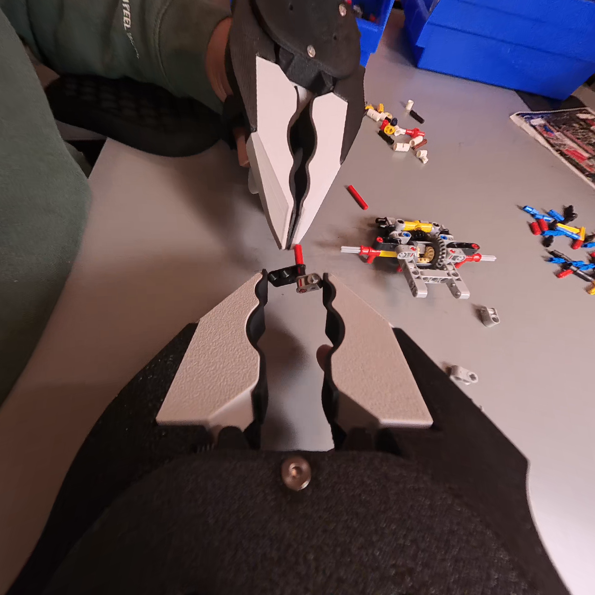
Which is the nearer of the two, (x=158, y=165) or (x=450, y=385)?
(x=450, y=385)

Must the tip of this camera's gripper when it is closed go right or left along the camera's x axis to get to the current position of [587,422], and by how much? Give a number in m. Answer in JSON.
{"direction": "right", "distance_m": 0.200}

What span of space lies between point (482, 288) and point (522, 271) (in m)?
0.053

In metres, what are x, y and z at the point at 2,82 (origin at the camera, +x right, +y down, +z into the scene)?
(-0.166, -0.122, 0.141)

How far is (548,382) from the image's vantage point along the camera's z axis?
0.182 metres

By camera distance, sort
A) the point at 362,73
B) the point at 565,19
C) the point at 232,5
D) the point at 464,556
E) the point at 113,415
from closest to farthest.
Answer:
the point at 464,556
the point at 113,415
the point at 232,5
the point at 362,73
the point at 565,19

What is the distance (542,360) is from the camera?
0.190m

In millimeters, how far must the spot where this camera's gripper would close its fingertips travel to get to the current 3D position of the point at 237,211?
101

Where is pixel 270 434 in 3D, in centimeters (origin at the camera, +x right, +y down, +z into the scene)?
(-1.5, 7.8, 14.3)

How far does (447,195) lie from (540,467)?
24.1 cm

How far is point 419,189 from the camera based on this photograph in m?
0.263

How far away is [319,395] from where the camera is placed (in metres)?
0.156

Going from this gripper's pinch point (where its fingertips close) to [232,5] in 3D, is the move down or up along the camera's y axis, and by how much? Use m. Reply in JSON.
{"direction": "up", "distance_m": 0.139}

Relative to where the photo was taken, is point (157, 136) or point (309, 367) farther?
point (157, 136)

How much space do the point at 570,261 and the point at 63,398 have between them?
0.411 metres

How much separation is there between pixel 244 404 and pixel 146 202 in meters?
0.206

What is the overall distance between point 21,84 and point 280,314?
0.210m

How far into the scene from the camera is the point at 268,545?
0.134ft

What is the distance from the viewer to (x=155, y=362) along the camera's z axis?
0.078 meters

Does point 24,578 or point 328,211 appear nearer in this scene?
point 24,578

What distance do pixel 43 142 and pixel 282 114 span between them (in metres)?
0.154

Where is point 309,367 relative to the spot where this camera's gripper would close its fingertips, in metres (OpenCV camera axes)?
(0.008, 0.060, 0.011)

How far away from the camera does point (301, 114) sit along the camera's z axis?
0.160 meters

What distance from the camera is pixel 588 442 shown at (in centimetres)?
16.6

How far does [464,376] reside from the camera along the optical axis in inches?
6.57

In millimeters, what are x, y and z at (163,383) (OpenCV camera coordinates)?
(-38, 25, 71)

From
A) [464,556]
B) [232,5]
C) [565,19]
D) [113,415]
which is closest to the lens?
[464,556]
